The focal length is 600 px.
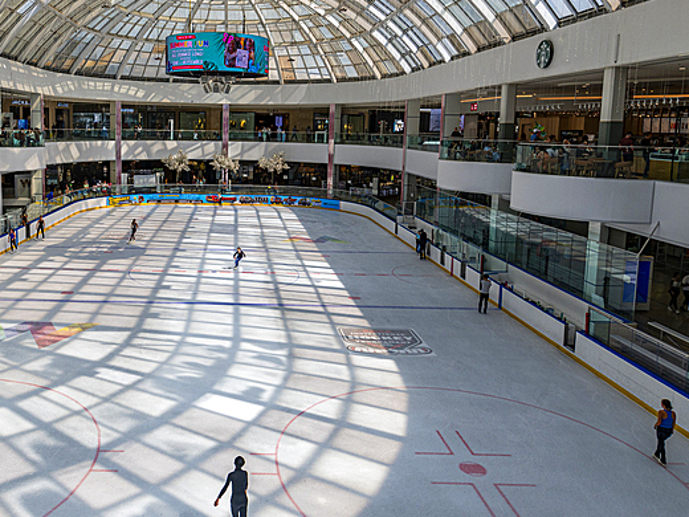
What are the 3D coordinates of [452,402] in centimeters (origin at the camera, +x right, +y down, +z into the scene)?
(205, 285, 1332)

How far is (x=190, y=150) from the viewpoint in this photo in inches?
1879

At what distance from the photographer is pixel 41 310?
17315mm

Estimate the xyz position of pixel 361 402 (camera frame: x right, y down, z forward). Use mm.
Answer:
(226, 2857, 12913)

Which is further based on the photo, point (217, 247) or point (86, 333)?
point (217, 247)

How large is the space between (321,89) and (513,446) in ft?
133

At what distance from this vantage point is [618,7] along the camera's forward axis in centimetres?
1991

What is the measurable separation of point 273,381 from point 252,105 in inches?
1556

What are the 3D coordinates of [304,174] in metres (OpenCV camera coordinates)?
(-3.64, -7.31, 51.83)

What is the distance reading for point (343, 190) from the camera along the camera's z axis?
45.2 m

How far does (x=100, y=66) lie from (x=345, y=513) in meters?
44.3

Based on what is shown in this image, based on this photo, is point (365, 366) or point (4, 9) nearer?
point (365, 366)

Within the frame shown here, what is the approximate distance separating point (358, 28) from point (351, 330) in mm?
29167

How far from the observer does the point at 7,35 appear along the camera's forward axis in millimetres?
30371

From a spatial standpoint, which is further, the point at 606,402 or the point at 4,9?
the point at 4,9

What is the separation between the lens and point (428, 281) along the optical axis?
79.5 feet

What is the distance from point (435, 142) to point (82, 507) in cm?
2938

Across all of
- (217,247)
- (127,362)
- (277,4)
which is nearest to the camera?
(127,362)

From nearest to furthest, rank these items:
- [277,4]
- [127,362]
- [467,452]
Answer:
[467,452] < [127,362] < [277,4]

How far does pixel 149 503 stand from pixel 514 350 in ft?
35.9

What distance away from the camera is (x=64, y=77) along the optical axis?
40.5 meters

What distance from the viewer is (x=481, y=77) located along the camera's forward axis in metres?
29.8

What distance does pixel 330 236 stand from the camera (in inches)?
1315
